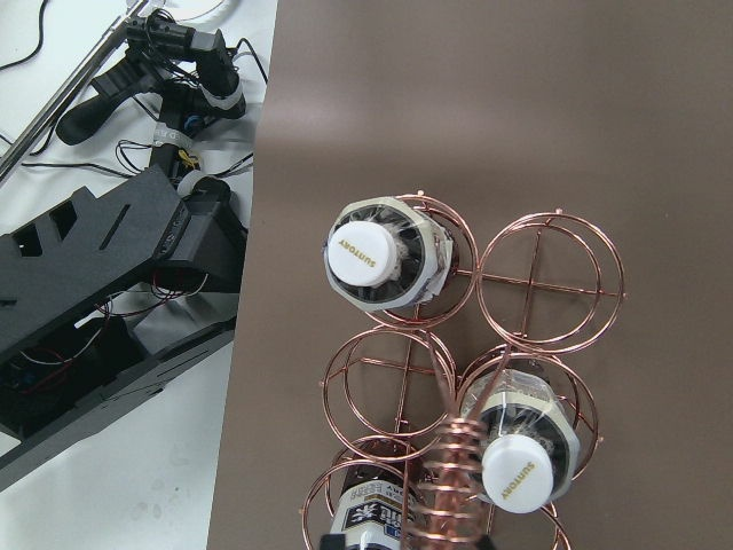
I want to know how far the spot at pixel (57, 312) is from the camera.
around 43.5 cm
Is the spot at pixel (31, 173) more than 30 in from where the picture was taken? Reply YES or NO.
NO
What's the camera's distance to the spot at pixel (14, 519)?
around 63.0 cm
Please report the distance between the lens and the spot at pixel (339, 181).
around 46.7 cm
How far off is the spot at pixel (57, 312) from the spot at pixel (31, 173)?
around 28.5 cm
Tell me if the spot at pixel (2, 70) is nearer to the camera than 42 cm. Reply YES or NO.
NO
